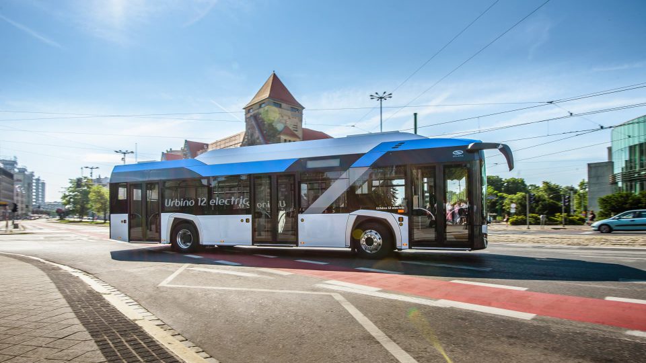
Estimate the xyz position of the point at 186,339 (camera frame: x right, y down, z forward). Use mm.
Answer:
(-1420, 1644, 3854)

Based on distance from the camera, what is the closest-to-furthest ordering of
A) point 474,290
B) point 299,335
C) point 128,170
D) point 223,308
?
1. point 299,335
2. point 223,308
3. point 474,290
4. point 128,170

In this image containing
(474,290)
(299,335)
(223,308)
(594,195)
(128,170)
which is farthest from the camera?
(594,195)

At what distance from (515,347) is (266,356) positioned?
2327 mm

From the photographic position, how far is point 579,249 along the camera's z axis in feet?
41.9

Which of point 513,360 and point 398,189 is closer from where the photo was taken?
point 513,360

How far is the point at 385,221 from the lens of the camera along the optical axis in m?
9.52

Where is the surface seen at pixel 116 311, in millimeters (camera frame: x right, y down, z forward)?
(-2697, 1703, 4836)

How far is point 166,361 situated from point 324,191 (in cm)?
733

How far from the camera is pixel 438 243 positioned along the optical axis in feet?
29.7

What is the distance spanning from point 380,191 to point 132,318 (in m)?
6.60

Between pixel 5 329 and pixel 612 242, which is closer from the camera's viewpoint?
pixel 5 329

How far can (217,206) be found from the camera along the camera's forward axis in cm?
1174

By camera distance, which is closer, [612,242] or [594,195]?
[612,242]

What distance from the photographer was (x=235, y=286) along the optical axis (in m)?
6.54

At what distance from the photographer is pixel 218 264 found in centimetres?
934

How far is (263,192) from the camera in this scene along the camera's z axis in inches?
436

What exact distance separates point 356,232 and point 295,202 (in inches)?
80.1

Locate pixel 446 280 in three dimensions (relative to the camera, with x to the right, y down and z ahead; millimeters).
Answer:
(2271, 1825, 6801)

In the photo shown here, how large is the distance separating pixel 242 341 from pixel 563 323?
359cm

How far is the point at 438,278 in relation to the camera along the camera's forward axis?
7000mm

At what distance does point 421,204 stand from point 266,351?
661cm

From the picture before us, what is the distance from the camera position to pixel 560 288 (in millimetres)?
6039
